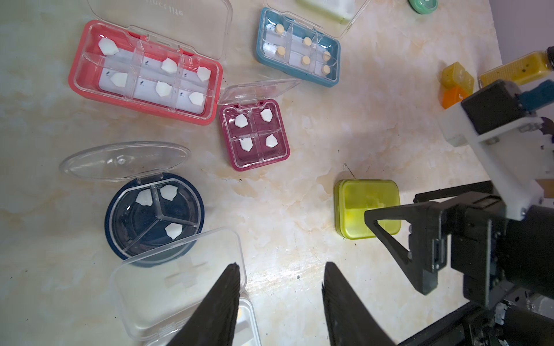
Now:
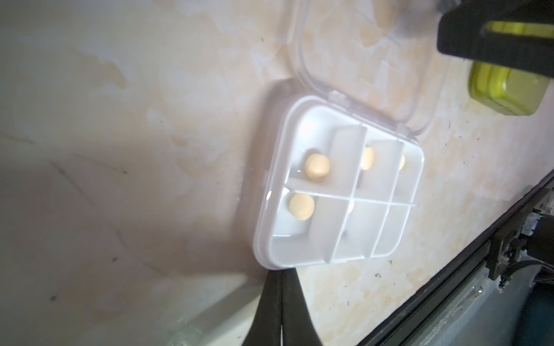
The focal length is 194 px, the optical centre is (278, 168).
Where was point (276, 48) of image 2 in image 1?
[289, 210]
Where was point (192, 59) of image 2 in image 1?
[264, 216]
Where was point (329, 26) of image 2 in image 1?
[308, 200]
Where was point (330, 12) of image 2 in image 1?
[308, 196]
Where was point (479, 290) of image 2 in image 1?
out of view
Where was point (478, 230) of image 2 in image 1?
[444, 312]
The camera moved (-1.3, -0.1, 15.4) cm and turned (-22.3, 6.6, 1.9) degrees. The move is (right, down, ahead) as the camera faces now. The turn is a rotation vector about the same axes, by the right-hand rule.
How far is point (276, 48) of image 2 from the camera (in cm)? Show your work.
In image 1: (289, 210)
Lens distortion: small, but non-square pixels can throw off triangulation
Depth by eye ≈ 7.3 cm
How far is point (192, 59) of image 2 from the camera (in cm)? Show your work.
In image 1: (264, 216)
Lens distortion: small, but non-square pixels can throw off triangulation
Depth by eye ≈ 6.2 cm
